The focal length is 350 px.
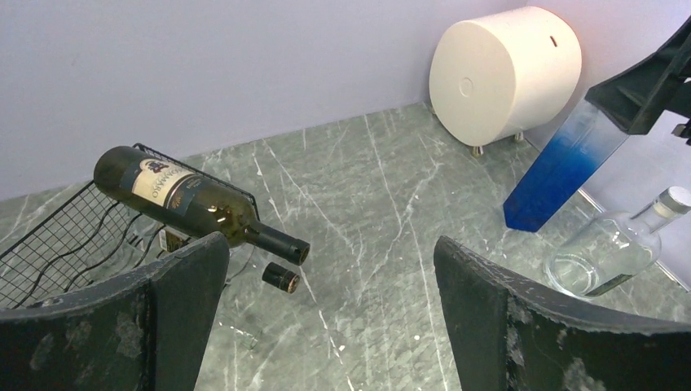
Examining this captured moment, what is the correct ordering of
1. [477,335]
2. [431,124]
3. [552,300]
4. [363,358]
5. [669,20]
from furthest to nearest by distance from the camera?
[431,124]
[669,20]
[363,358]
[477,335]
[552,300]

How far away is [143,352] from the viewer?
3.23 inches

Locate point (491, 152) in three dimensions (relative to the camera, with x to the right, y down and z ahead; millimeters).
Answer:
(328, -100, 782)

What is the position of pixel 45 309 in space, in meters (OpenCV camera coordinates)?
(-0.057, 0.021, 0.066)

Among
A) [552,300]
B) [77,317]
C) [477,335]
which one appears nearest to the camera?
[77,317]

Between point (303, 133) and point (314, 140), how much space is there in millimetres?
30

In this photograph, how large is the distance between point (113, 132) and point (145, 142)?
5.2 centimetres

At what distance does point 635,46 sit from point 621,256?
1.316 ft

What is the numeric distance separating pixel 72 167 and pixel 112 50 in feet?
0.779

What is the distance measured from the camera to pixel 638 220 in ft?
1.538

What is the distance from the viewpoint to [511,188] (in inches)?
28.36

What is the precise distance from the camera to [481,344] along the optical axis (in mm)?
102

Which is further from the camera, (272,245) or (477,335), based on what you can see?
(272,245)

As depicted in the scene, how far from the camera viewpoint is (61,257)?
0.529m

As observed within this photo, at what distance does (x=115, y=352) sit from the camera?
0.071 metres

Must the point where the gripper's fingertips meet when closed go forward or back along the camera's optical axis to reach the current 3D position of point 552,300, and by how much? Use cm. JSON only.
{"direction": "back", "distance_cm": 6.6}

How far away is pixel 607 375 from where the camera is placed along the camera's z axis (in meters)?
0.058

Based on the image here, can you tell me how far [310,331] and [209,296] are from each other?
16.40 inches

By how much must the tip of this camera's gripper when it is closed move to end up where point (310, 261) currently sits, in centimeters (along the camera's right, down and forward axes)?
(-5.0, 8.8, 42.8)

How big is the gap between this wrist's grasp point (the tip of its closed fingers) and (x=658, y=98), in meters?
0.301

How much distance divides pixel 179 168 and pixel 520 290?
1.470ft

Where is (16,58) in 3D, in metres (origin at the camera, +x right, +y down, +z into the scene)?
(-0.444, -0.189, 0.472)

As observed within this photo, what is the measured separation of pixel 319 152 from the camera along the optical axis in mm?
731

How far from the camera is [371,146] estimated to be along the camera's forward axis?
2.488 feet

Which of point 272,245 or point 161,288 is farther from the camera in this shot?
point 272,245

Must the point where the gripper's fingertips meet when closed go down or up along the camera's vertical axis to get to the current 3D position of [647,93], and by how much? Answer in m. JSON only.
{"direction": "up", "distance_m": 0.105}

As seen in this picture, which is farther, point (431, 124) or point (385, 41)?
point (431, 124)
